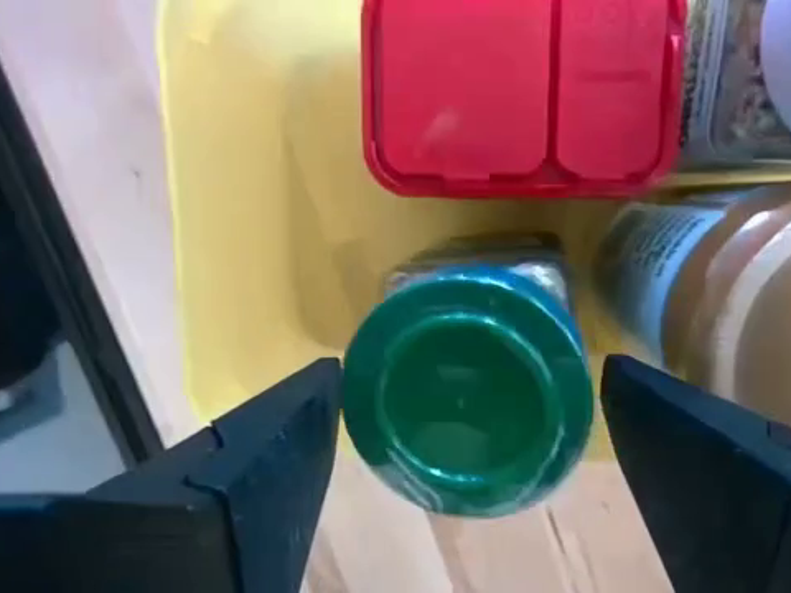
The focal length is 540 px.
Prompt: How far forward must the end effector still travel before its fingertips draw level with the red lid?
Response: Still 2.3cm.

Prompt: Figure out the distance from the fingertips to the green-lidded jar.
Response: That's about 1.4cm.

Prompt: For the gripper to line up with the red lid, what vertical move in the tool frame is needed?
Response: I'd say 5.5cm up.

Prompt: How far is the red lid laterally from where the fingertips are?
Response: That's 0.8cm right.

